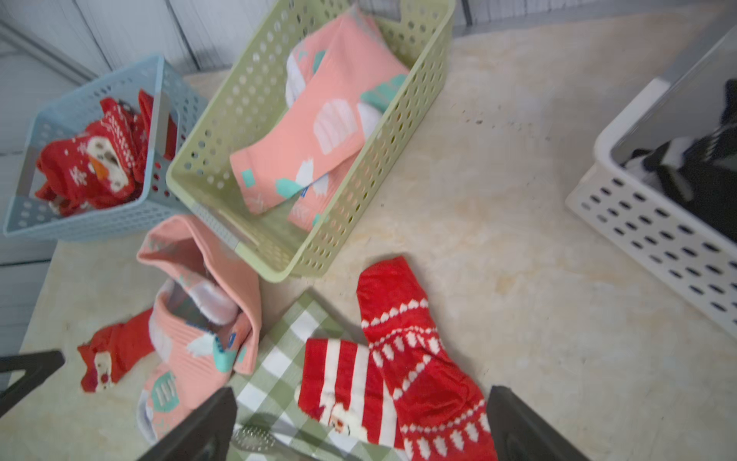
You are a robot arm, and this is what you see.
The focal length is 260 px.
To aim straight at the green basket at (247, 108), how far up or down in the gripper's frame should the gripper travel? Approximately 8.7 cm up.
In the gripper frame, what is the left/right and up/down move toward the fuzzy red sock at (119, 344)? In the tool frame, pointing the fingers straight at the fuzzy red sock at (119, 344) calls for a shift of 34.7 cm to the left and 19.1 cm down.
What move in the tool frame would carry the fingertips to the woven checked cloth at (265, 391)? Move 10.9 cm to the left, 17.0 cm down and 12.2 cm forward.
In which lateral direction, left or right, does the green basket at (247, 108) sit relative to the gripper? The answer is left.
